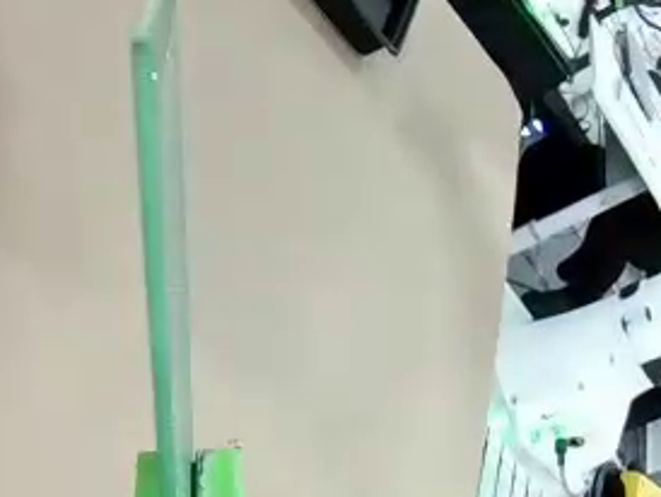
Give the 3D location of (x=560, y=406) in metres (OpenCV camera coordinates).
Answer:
(0.257, 0.171, 0.935)

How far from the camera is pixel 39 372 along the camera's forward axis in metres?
0.34

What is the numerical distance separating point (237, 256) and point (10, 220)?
14.3cm

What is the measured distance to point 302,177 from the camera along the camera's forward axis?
0.56 m

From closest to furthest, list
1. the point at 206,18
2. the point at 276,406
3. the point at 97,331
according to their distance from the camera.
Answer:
the point at 97,331, the point at 276,406, the point at 206,18

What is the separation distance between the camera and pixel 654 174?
2.02m

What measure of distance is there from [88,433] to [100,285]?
0.07 metres

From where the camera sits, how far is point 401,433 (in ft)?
1.72

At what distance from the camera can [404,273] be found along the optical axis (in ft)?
1.99

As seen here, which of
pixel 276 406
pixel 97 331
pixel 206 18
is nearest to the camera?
pixel 97 331

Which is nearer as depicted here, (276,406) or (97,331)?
(97,331)

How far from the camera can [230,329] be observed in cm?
44.0

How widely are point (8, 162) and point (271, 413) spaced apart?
0.18 meters

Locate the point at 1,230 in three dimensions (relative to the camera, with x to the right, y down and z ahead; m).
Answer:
(-0.139, -0.008, 0.351)

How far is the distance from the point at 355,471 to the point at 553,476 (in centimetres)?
55.1

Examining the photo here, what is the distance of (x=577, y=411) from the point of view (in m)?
0.94

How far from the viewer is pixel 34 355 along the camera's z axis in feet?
1.11

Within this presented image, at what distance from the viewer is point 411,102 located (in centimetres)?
74.4

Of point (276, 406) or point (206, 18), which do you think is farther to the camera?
point (206, 18)

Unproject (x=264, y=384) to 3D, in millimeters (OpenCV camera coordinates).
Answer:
(-33, 70, 442)

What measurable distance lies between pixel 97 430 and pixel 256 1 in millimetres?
369

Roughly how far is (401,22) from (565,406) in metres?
0.46
